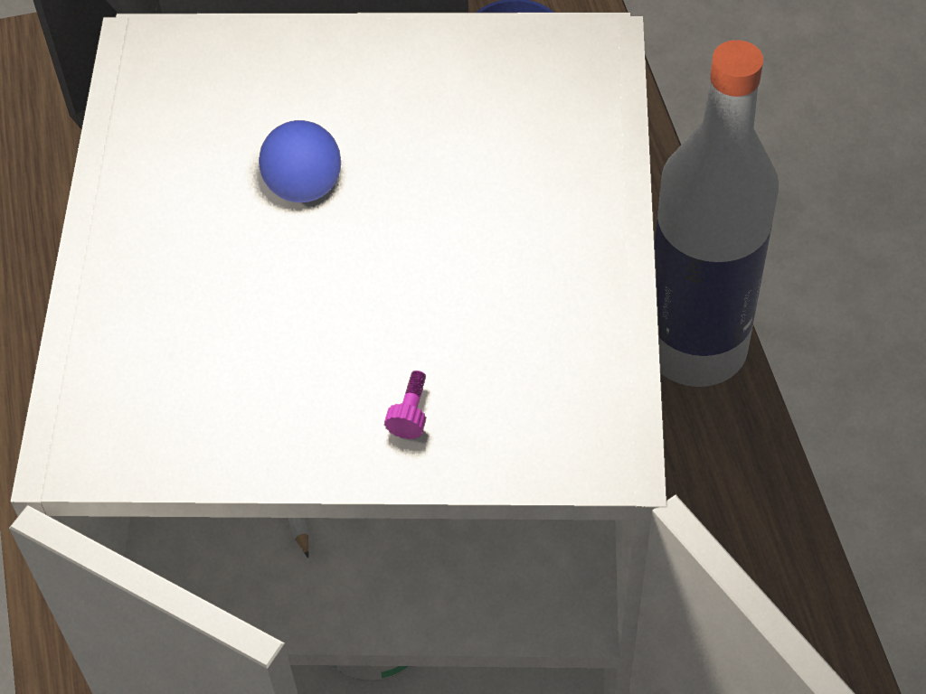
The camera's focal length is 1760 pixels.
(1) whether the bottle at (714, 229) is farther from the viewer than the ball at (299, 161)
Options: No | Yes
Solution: Yes
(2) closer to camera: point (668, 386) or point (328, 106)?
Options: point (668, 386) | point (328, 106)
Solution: point (328, 106)
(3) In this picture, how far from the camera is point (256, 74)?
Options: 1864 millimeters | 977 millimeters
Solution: 977 millimeters
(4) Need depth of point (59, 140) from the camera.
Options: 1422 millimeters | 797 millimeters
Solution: 1422 millimeters
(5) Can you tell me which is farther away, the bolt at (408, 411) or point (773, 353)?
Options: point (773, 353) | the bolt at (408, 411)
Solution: point (773, 353)
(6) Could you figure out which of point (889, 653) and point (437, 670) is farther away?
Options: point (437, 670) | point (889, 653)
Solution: point (889, 653)
